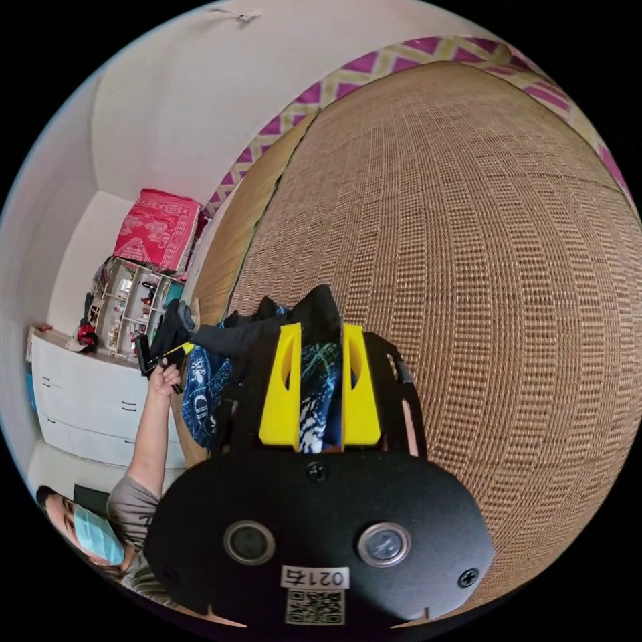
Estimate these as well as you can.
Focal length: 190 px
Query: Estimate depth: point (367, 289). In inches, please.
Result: 11.3 in.
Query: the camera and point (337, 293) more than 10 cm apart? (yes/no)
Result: Yes
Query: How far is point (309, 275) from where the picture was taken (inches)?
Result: Maybe 15.4 in.
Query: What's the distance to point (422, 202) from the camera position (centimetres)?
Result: Estimated at 24.8 cm.
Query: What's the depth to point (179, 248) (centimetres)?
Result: Close to 217.4 cm.
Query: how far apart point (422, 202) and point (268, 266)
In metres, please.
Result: The distance is about 0.440 m.
